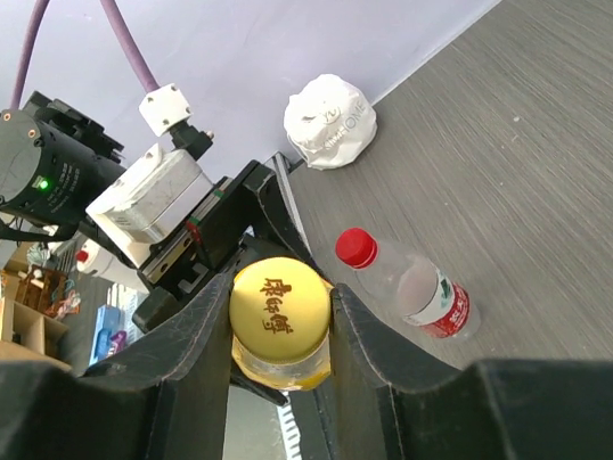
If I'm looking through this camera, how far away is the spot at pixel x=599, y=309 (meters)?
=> 0.443
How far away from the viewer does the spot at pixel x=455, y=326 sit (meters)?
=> 0.469
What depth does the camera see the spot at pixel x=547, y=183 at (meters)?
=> 0.532
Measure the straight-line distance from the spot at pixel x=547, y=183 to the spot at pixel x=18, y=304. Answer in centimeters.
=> 297.0
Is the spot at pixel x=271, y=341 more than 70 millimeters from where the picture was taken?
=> Yes
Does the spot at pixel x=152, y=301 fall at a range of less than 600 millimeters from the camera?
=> Yes
